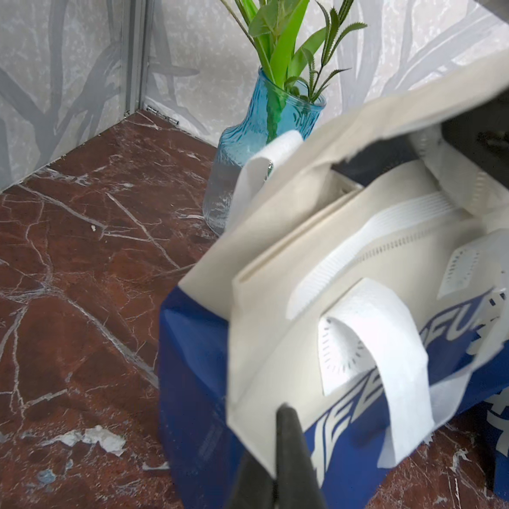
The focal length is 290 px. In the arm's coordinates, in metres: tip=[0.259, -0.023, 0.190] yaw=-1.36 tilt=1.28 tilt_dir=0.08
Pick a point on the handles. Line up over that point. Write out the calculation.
Handles: at (375, 343)
Going straight down, the gripper lands at: (186, 499)
Error right in the picture ≈ 0.022 m
Error up in the picture ≈ 0.017 m
Picture right, in the arm's axes = (cos(yaw), sin(yaw)) = (cos(-1.36), sin(-1.36)) = (0.209, -0.978)
Picture up, in the arm's axes = (-sin(yaw), cos(yaw)) = (0.978, 0.209)
Move = error right × picture right + error up × picture up = 0.022 × (0.209, -0.978) + 0.017 × (0.978, 0.209) = (0.021, -0.018) m
Goal = tip + move = (0.259, -0.023) + (0.021, -0.018) = (0.280, -0.041) m
Distance to move = √(0.021² + (-0.018)²) = 0.028 m
Lined up to begin with (within 0.02 m)? 0.028 ≥ 0.02, so no
